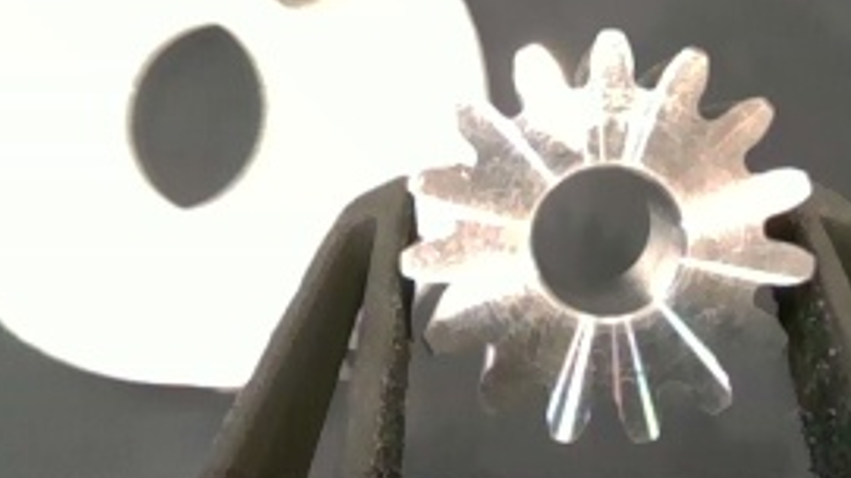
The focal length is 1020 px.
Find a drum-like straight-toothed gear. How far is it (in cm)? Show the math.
Position in the image: (610, 338)
Opposite edges: (490, 406), (698, 107)
Size in the image = √((698 − 490)² + (406 − 107)²) = 364 px
Physical size ≈ 3.7 cm
Distance from the camera = focal length × physical size ÷ size in the image = 1020 × 3.7 ÷ 364 = 10.4 cm
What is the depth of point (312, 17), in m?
0.256
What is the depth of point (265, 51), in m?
0.258
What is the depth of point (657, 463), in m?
0.258
